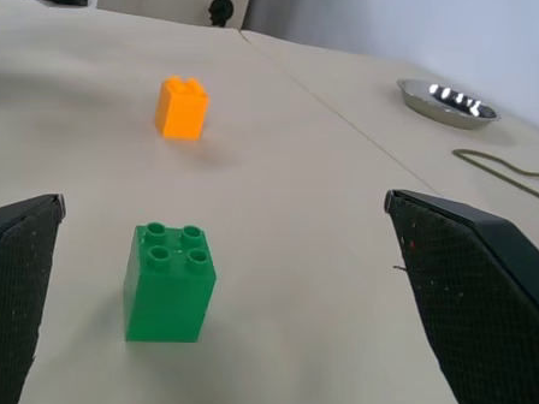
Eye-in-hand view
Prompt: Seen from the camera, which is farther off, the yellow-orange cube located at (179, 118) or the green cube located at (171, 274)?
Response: the yellow-orange cube

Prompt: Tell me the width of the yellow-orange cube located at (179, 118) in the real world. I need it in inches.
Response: 1.5 inches

